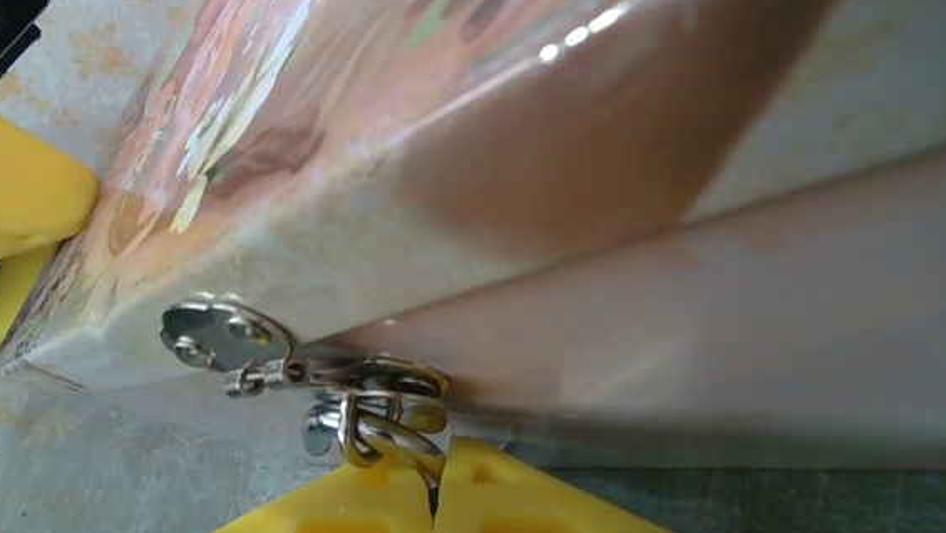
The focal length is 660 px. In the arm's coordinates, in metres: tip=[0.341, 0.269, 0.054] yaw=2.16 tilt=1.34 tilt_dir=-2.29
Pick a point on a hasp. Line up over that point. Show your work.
Hasp: at (226, 334)
Spot straight below the gripper: (439, 475)
Error right in the picture: about 0.005 m, after correcting for the viewing angle (in raw pixels, the point is left of the landing spot)
Error up in the picture: about 0.004 m
Picture right, in the arm's axes = (cos(yaw), sin(yaw)) = (cos(2.16), sin(2.16)) = (-0.556, 0.831)
Picture up, in the arm's axes = (-sin(yaw), cos(yaw)) = (-0.831, -0.556)
Move = error right * picture right + error up * picture up = 0.005 * (-0.556, 0.831) + 0.004 * (-0.831, -0.556) = (-0.006, 0.002) m
Goal = tip + move = (0.341, 0.269) + (-0.006, 0.002) = (0.335, 0.271) m
Distance to move = sqrt((-0.006)^2 + 0.002^2) = 0.006 m
Lined up before the move (within 0.02 m)? 0.006 < 0.02, so yes
